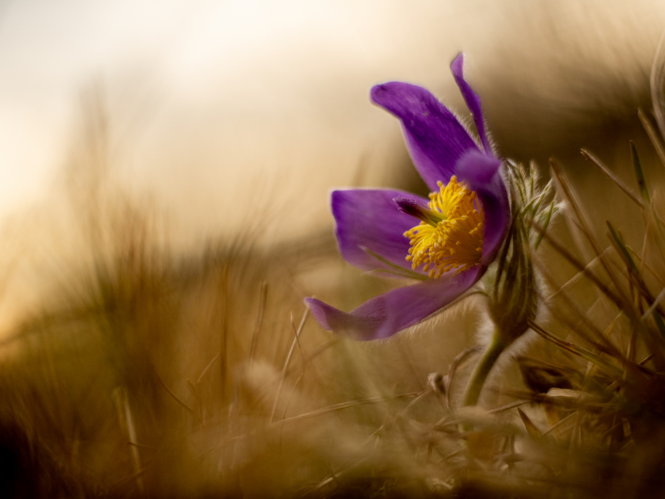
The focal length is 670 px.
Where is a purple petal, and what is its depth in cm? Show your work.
Location: (395, 306)
Opposite edges: (323, 327), (484, 271)
Apparent size = sqrt((484 - 323)**2 + (327 - 271)**2) = 170 px
Real size ~ 3.5 cm
Depth = focal length * real size / apparent size = 670 * 3.5 / 170 = 13.8 cm
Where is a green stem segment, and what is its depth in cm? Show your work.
Location: (483, 370)
Opposite edges: (465, 406), (499, 338)
Apparent size = sqrt((499 - 465)**2 + (406 - 338)**2) = 76 px
Real size ~ 1.5 cm
Depth = focal length * real size / apparent size = 670 * 1.5 / 76 = 13.2 cm
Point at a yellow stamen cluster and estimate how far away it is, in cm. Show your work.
Location: (448, 231)
Opposite edges: (431, 276), (467, 187)
Apparent size = sqrt((467 - 431)**2 + (276 - 187)**2) = 96 px
Real size ~ 2.1 cm
Depth = focal length * real size / apparent size = 670 * 2.1 / 96 = 14.7 cm
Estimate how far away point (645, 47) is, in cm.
19.6
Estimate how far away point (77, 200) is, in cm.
14.6
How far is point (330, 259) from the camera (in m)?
0.186
